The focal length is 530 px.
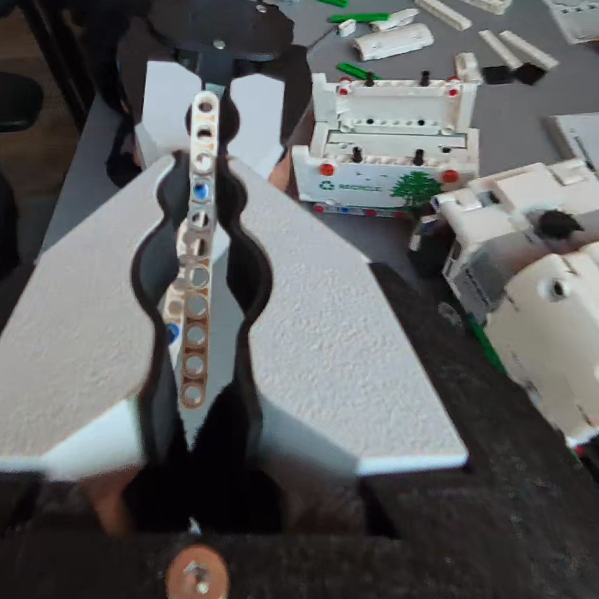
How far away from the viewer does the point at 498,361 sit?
0.26 metres

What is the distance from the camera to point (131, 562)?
0.05m

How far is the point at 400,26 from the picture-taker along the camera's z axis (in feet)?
1.38

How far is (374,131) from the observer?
0.36m

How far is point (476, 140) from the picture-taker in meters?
0.35

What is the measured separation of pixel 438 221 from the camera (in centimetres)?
27.0
